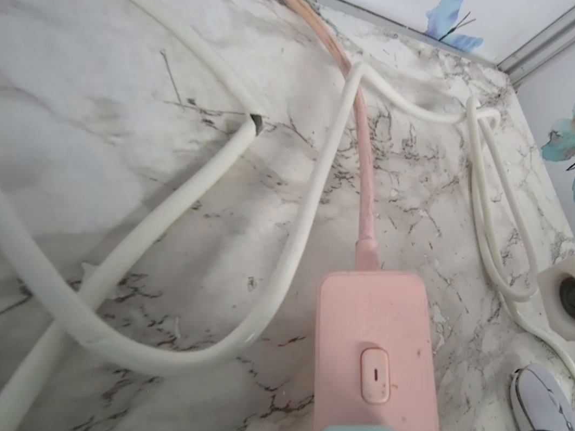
From the camera's viewpoint, the closer of point (72, 166) and point (64, 346) is point (64, 346).
The estimated distance from point (64, 346) to point (72, 166) is 5.6 cm.
The distance between the lens and point (446, 76) is 35.0 cm.
The camera sees point (520, 204) at a depth of 35.2 cm.
The range from the camera to point (157, 228) is 13.9 cm.
